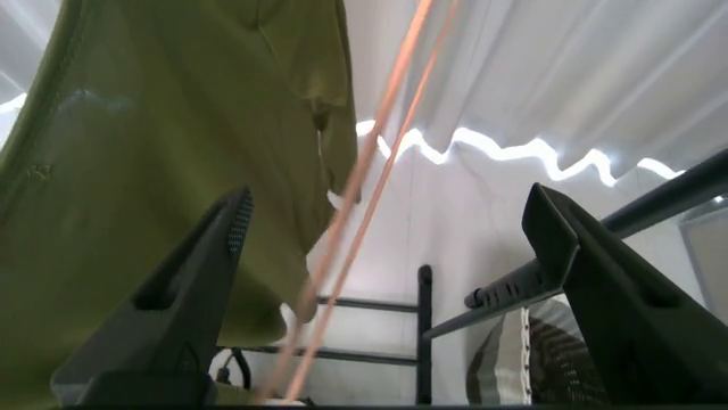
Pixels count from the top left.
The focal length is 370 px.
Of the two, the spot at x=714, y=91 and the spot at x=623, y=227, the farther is the spot at x=714, y=91.
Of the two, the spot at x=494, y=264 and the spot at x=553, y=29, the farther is the spot at x=494, y=264.
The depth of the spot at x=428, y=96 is 1.090 meters.
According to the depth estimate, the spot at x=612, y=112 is 1.054 meters from the camera.
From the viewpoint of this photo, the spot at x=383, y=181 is 1.234 meters away.
